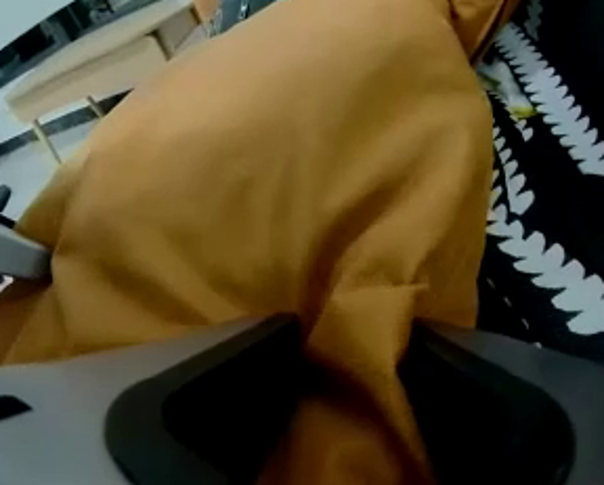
- depth reading for the point at (571, 303): 0.157 m
- depth reading for the point at (521, 204): 0.217 m
- depth reading for the point at (590, 127): 0.220 m
- depth reading for the point at (139, 64): 0.822 m
- depth reading for the point at (563, 303): 0.159 m
- depth reading for the point at (544, 99): 0.261 m
